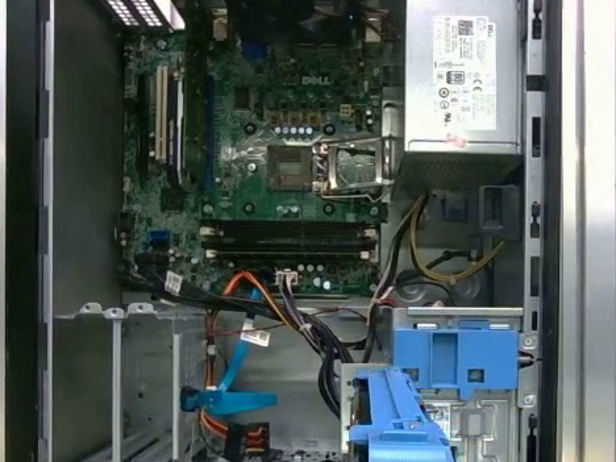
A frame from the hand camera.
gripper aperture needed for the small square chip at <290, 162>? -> 41 mm
